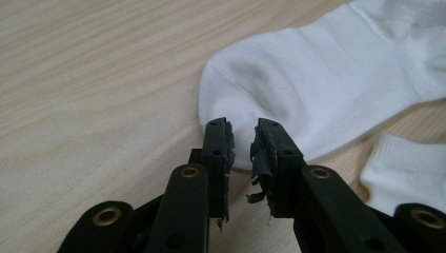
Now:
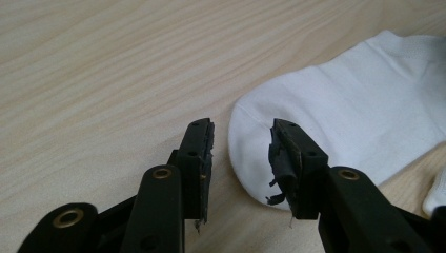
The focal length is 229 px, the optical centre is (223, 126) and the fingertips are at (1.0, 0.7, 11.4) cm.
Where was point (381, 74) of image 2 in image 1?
[361, 36]
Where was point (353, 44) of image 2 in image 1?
[335, 7]
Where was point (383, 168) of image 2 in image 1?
[354, 127]
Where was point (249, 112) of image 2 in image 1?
[221, 70]
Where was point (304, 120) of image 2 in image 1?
[278, 80]
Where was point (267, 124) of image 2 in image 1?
[240, 83]
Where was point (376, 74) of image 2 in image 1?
[355, 36]
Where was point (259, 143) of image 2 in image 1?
[230, 101]
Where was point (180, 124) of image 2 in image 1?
[156, 82]
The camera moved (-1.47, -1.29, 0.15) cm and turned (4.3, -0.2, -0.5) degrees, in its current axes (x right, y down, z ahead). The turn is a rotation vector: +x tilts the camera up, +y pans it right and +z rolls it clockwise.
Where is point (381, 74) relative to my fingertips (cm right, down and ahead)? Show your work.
Match in image 1: (361, 36)
Lens distortion: small
Corrected for the turn = (361, 36) rotated by (-4.3, 0.2, 0.5) degrees = (359, 56)
Shift in x = 359 − 381 = -22 px
Pixels from centre = 359 − 223 = 136 px
Depth = (focal length × move right − pixels from centre × move ahead) ÷ shift = (229 × (-1.47) − 136 × 0.15) ÷ (-22) = (-336.63 − 20.4) ÷ (-22) = -357.03 ÷ (-22) = 16.2 cm
Right of the camera = (x − centre x) × depth ÷ focal length = (381 − 223) × 16.2 ÷ 229 = 11.2 cm
Down from the camera = (y − centre y) × depth ÷ focal length = (74 − 126) × 16.2 ÷ 229 = -3.7 cm
Offset = (right, down, depth) − fingertips = (11.2, -3.7, 16.2) − (1.0, 0.7, 11.4) = (10.2, -4.4, 4.8) cm
Would closing now pinch that exact spot? no
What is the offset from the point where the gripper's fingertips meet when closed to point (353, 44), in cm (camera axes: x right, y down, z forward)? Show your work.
Match in image 1: (335, 7)
Lens distortion: small
Corrected for the turn = (335, 7) rotated by (-4.3, 0.2, 0.5) degrees = (333, 29)
Shift in x = 333 − 353 = -20 px
Pixels from centre = 333 − 223 = 110 px
Depth = (focal length × move right − pixels from centre × move ahead) ÷ shift = (229 × (-1.47) − 110 × 0.15) ÷ (-20) = (-336.63 − 16.5) ÷ (-20) = -353.13 ÷ (-20) = 17.7 cm
Right of the camera ≈ 10.2 cm
Down from the camera ≈ -6.4 cm
Offset = (right, down, depth) − fingertips = (10.2, -6.4, 17.7) − (1.0, 0.7, 11.4) = (9.2, -7.1, 6.3) cm
Would closing now pinch that exact spot? no
